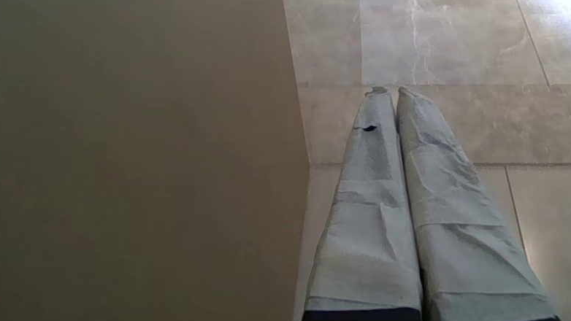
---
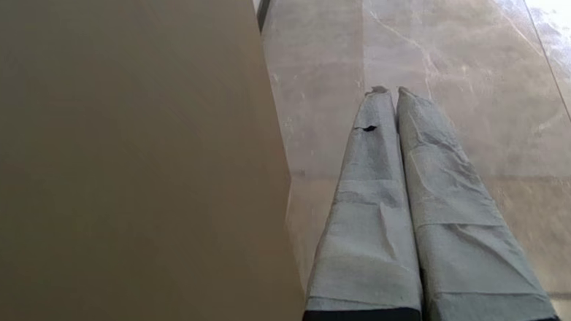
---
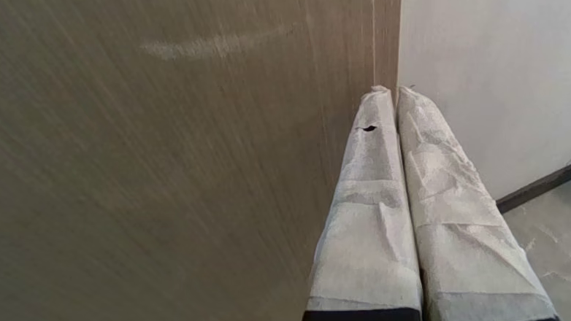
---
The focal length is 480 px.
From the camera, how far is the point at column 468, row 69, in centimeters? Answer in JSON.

{"estimate_cm": 43.7}

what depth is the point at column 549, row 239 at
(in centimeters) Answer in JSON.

{"estimate_cm": 75.6}

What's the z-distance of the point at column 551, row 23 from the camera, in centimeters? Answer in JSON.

{"estimate_cm": 42.7}

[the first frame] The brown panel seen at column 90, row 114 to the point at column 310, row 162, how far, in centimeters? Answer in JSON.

{"estimate_cm": 78.2}

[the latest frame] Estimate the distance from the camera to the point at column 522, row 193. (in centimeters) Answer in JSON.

{"estimate_cm": 78.1}

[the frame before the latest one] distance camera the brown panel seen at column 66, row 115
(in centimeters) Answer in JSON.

{"estimate_cm": 21.4}

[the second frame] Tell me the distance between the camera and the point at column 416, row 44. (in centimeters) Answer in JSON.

{"estimate_cm": 123.9}

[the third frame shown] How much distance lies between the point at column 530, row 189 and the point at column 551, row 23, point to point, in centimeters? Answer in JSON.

{"estimate_cm": 43.2}

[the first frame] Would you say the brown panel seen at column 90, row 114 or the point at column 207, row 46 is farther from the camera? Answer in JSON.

{"estimate": "point at column 207, row 46"}

